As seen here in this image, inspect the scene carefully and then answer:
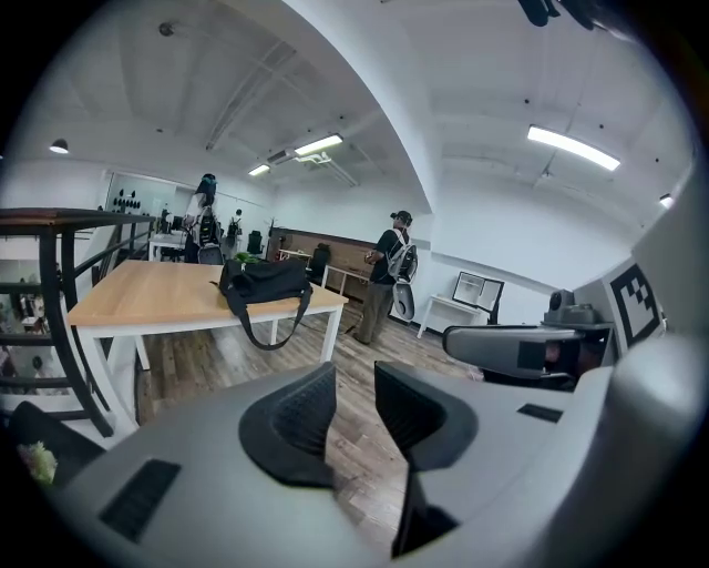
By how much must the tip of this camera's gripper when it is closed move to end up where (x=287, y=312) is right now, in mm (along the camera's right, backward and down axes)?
(-299, -573, 78)

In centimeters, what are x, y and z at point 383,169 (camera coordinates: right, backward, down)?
(62.2, -323.8, -246.5)

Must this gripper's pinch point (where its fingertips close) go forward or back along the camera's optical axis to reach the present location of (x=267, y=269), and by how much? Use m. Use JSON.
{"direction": "forward", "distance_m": 0.538}

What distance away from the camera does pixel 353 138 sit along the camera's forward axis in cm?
250.5

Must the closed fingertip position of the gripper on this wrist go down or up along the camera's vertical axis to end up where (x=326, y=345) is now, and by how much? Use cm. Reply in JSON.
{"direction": "down", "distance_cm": 36.5}

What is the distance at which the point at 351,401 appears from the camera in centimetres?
108.6

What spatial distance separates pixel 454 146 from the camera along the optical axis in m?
2.113

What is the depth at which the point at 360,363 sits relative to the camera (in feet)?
5.260

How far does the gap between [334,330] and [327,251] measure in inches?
130.42

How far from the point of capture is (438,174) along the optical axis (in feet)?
7.851

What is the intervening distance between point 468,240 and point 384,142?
2104 mm

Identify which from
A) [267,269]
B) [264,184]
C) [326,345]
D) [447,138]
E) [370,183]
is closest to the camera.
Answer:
[267,269]

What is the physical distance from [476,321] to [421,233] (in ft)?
5.760

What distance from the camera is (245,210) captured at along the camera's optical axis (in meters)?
4.904

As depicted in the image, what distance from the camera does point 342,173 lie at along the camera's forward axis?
3278 millimetres

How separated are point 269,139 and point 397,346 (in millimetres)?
5185

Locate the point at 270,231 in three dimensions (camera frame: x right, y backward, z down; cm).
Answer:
(-290.3, -527.1, -173.3)

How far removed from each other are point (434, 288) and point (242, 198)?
632.3cm

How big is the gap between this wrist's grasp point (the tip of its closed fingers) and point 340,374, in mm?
1466

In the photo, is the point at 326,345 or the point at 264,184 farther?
the point at 264,184

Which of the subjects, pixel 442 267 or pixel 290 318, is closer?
pixel 290 318

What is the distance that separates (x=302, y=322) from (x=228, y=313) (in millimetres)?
1764

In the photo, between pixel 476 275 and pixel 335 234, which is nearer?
pixel 476 275

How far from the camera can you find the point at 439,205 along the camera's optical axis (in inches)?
106.19

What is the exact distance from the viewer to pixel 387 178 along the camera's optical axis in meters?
3.319

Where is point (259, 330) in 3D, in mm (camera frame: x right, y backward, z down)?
(-1064, -1678, 539)

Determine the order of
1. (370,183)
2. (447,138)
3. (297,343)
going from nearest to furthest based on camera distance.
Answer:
(297,343) → (447,138) → (370,183)
